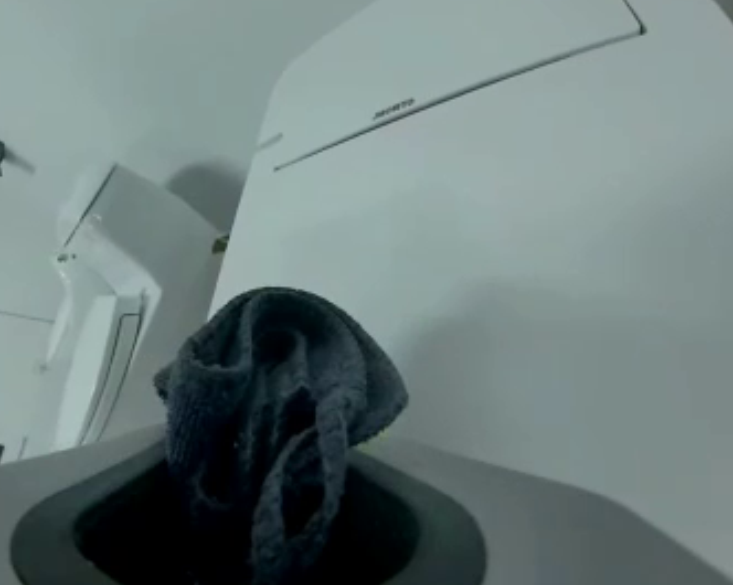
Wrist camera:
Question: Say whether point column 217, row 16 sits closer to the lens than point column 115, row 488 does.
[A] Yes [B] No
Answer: B

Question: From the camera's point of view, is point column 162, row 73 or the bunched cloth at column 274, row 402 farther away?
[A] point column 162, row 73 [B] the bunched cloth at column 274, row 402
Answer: A

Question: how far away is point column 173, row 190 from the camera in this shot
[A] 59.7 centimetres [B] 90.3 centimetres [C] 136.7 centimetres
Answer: B

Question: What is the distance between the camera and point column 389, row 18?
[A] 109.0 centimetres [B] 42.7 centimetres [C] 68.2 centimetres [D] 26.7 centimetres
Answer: D

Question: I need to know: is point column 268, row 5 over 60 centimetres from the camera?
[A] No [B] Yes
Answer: A

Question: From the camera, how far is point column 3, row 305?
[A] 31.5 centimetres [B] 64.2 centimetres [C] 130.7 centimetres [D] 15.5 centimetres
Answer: C

